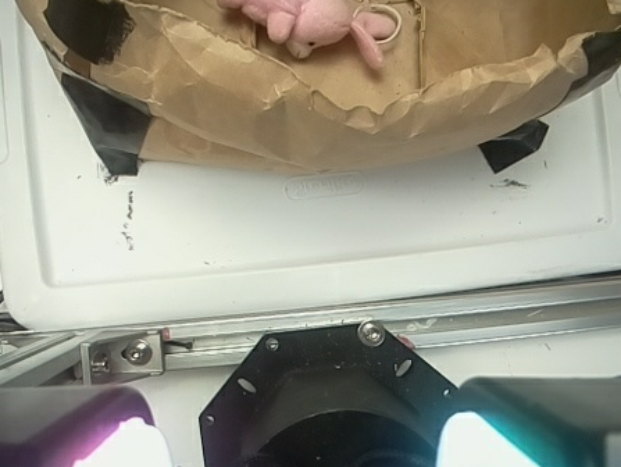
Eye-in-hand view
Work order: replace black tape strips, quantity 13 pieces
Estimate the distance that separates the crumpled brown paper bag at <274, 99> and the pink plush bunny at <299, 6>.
about 5.1 in
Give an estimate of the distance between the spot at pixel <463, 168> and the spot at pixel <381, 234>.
about 2.6 in
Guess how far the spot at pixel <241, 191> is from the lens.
about 11.7 in
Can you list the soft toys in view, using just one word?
Bunny
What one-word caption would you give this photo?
Workspace
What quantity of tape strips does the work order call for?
13 pieces
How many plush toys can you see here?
There is one plush toy.
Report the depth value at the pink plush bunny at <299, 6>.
about 10.3 in
